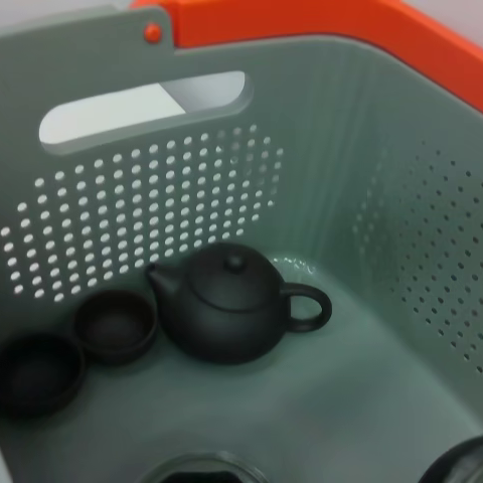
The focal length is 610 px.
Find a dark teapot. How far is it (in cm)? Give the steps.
Location: (224, 299)
Edges: (162, 325), (291, 282)
Apparent span = √((291 − 162)² + (325 − 282)²) = 136 px
Real span ≈ 8.1 cm
Distance = focal length × real span / apparent span = 610 × 8.1 / 136 = 36.3 cm
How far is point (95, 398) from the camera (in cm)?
34.8
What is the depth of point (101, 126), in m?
0.530
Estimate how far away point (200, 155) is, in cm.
34.7
